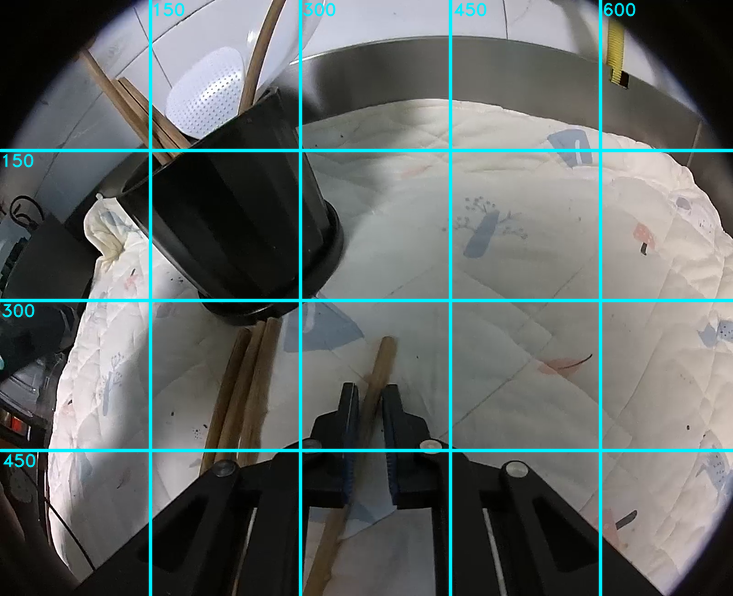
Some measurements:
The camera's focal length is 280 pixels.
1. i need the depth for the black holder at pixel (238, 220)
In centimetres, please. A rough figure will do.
11 centimeters
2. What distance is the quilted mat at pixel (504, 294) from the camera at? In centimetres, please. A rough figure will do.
14 centimeters
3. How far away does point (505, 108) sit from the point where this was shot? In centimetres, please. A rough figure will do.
18 centimeters
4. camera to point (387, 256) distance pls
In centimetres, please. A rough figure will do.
17 centimeters
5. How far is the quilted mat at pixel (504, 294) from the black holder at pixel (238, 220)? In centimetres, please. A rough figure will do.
14 centimeters
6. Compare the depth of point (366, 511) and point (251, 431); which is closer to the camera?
point (366, 511)
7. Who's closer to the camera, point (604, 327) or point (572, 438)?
point (572, 438)
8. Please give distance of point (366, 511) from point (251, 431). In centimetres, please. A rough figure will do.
7 centimeters
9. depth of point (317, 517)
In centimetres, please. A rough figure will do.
10 centimeters
